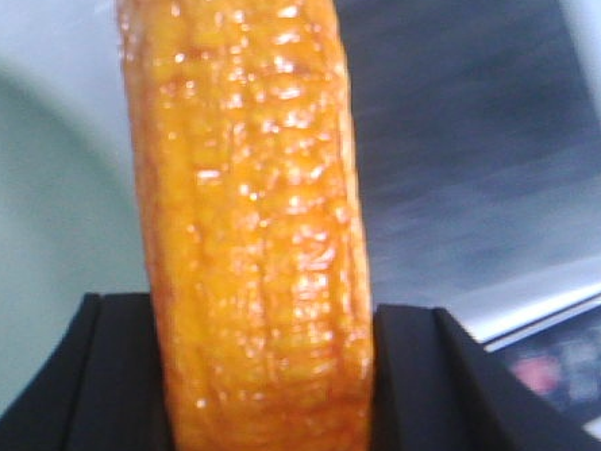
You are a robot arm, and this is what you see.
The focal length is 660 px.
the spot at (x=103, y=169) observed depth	0.182 meters
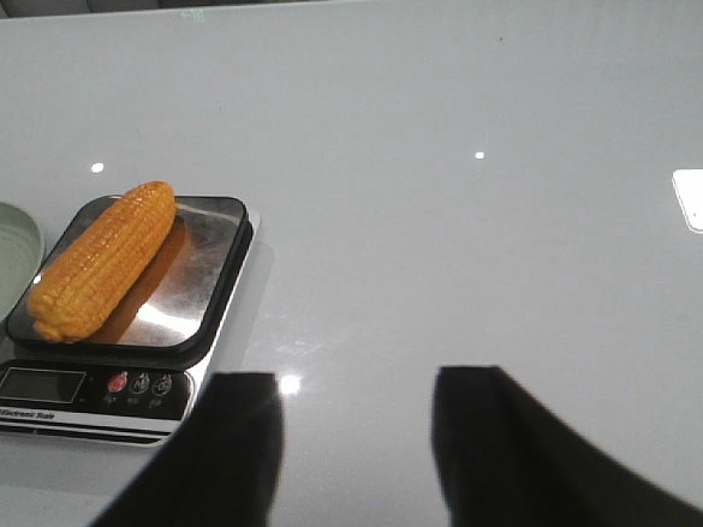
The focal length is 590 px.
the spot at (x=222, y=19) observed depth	0.780 meters
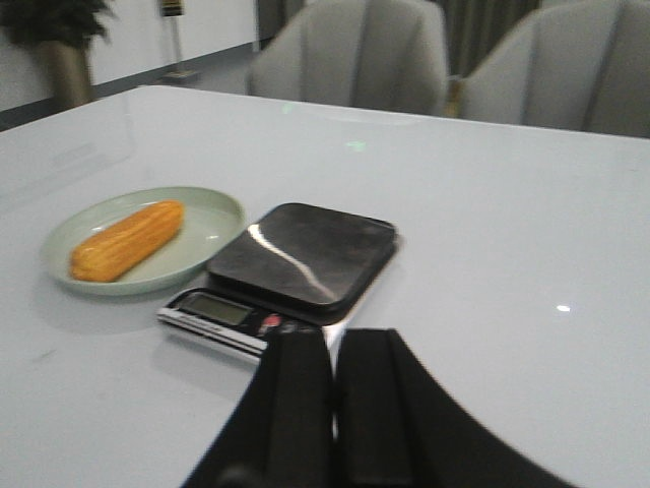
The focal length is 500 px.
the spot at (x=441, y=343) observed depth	0.394 meters
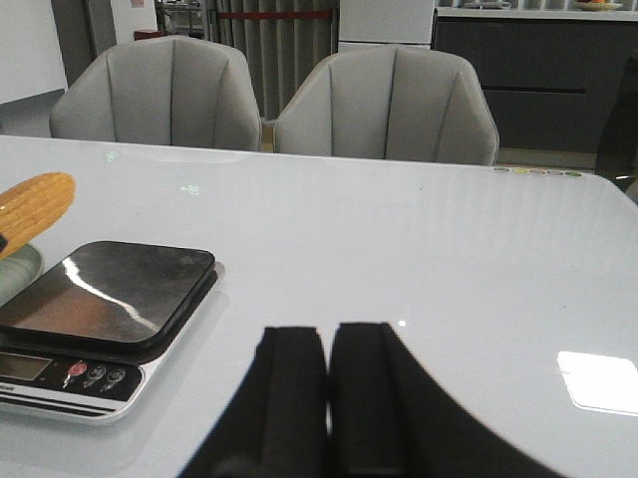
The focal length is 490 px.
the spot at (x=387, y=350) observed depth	0.100 meters
